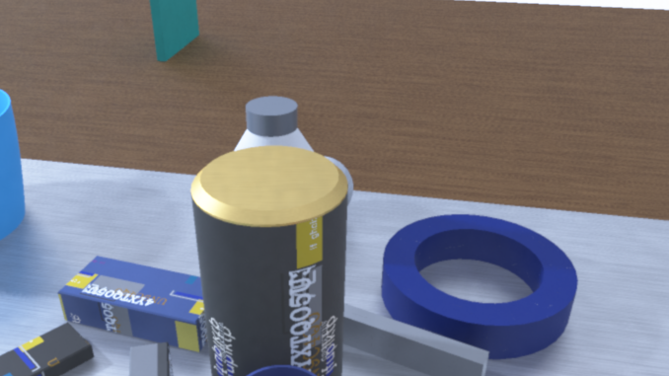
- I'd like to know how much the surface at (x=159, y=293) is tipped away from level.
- 0 deg.
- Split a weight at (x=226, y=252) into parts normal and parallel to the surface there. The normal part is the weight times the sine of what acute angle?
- 0 deg.
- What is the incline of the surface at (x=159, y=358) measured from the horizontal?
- 0 deg.
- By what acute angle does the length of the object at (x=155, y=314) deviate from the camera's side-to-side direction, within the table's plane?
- 16 deg.
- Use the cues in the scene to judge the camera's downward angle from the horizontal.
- 29 deg.
